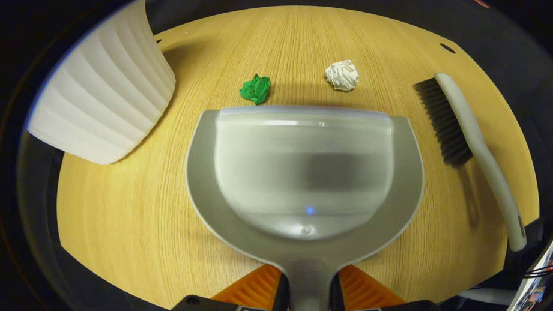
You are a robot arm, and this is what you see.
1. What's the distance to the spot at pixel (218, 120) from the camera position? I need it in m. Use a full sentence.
Measured from the camera, the spot at pixel (218, 120) is 0.183 m away.
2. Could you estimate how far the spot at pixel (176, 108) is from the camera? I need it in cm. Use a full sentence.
The estimated depth of the spot at pixel (176, 108) from the camera is 23.1 cm.
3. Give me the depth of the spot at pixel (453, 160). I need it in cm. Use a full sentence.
In this image, the depth of the spot at pixel (453, 160) is roughly 16.2 cm.
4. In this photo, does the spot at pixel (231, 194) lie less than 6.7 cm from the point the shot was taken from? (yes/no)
no
